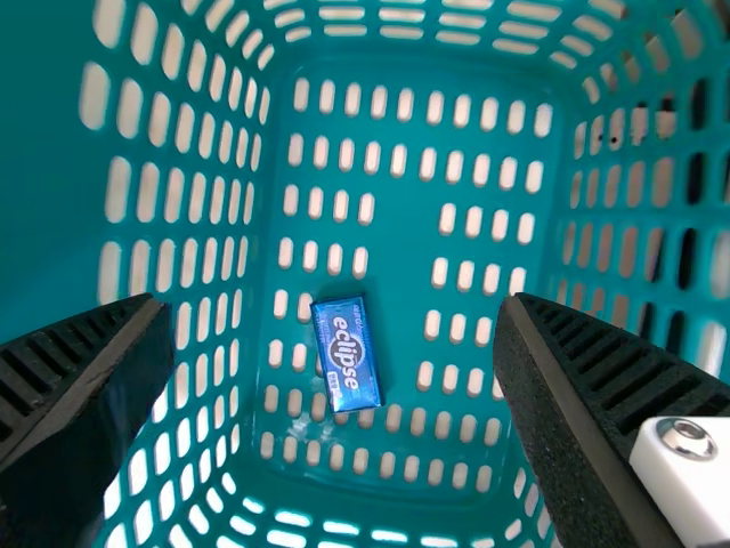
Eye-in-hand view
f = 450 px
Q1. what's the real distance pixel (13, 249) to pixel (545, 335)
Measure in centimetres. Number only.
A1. 15.5

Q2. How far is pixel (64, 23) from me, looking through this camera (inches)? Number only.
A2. 5.6

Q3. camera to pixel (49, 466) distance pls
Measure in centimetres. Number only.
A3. 6.7

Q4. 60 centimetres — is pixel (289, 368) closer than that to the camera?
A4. yes

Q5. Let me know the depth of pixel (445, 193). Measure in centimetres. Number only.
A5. 30.4

